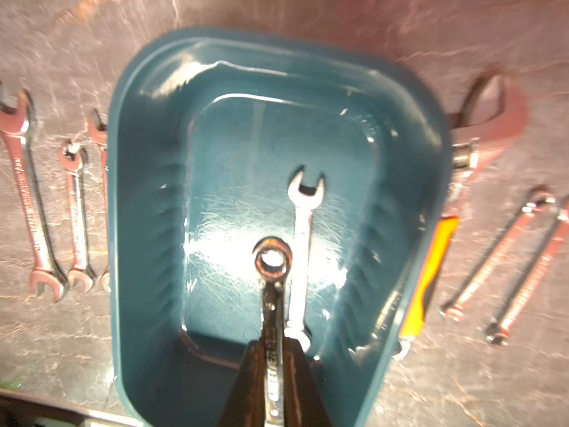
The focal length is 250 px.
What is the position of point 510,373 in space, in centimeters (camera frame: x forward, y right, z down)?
(22.2, 19.2, 12.7)

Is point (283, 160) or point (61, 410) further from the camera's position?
point (61, 410)

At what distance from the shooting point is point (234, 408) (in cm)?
6.3

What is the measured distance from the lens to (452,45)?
15.8 cm

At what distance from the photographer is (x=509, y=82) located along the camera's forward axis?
0.152 m

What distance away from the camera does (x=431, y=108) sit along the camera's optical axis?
109mm

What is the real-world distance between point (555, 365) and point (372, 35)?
0.284 m

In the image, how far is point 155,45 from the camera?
0.351ft

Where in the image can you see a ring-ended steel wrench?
(271, 279)

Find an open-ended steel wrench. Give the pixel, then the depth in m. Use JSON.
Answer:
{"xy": [303, 225], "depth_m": 0.191}

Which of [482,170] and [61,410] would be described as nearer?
[482,170]

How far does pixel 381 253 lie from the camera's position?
6.32 inches

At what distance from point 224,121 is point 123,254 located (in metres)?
0.104

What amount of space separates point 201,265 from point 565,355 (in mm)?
304

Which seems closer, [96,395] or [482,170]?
[482,170]

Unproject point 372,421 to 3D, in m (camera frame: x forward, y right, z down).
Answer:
(0.246, 0.084, 0.187)

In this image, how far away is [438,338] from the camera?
21.6cm

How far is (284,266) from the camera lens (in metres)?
0.084

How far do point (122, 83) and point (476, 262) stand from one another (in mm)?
253
